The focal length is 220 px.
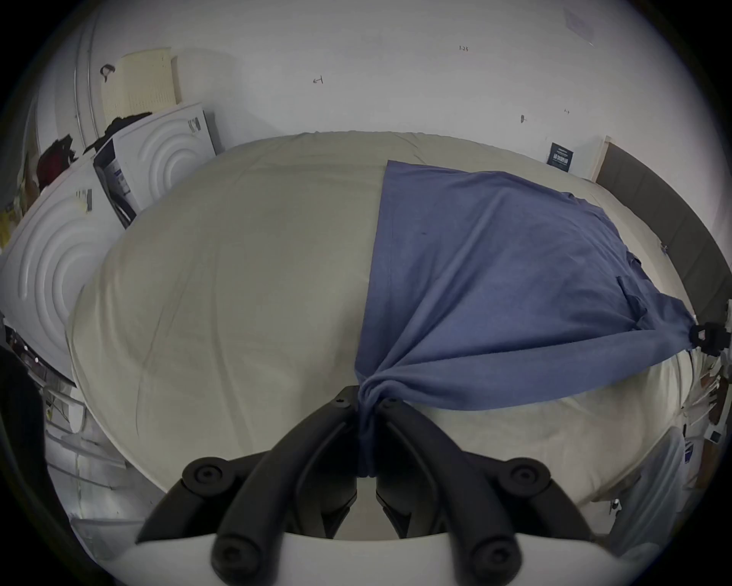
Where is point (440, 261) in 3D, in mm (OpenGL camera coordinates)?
(77, 33, -212)

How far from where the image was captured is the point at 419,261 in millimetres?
217

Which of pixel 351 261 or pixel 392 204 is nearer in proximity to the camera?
pixel 351 261

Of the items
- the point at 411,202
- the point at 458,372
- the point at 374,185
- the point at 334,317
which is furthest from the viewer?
the point at 374,185

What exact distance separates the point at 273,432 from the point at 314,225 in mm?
244

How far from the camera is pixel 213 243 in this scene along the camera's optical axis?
0.27 meters

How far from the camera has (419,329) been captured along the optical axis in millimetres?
168

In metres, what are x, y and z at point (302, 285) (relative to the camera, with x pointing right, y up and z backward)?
(-0.065, 0.008, -0.215)

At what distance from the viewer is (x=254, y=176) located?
43.0 centimetres

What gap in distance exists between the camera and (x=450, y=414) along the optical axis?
5.44 inches

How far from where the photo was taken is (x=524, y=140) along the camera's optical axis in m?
0.74

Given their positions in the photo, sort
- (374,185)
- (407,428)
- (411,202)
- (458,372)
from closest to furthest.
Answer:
(407,428), (458,372), (411,202), (374,185)

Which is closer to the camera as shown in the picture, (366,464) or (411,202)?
(366,464)

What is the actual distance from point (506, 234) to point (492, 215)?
35 mm

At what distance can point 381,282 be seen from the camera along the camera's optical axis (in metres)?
0.20

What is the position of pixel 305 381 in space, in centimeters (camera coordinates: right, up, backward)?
(-4.8, -6.9, -15.7)

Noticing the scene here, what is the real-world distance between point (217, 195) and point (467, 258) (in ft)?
1.68

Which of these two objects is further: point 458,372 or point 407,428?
point 458,372

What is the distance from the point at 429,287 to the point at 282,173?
430 millimetres

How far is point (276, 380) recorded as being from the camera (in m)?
0.16

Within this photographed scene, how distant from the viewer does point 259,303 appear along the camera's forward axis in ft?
0.67

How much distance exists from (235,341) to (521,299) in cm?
28.2

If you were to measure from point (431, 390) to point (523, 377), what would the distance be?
0.09m
